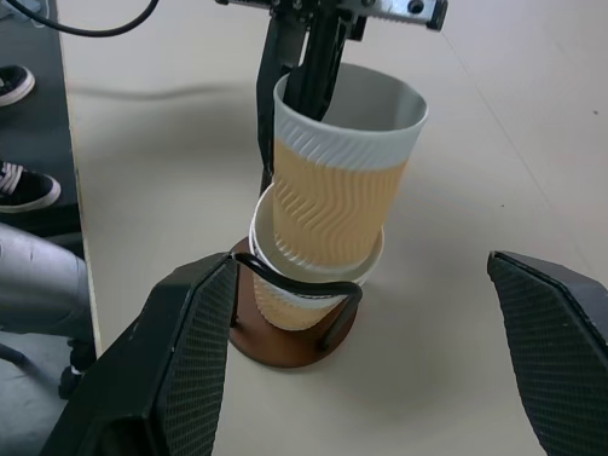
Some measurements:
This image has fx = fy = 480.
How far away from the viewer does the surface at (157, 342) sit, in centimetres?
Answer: Roughly 6.7 centimetres.
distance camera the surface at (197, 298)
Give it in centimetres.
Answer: Roughly 7.7 centimetres.
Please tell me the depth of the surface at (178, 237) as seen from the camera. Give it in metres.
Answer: Roughly 0.356 metres.
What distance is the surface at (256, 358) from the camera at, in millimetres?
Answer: Roughly 318 millimetres.
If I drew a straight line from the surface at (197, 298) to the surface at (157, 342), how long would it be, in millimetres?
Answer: Roughly 11 millimetres.
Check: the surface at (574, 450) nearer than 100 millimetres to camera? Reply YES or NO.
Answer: YES.
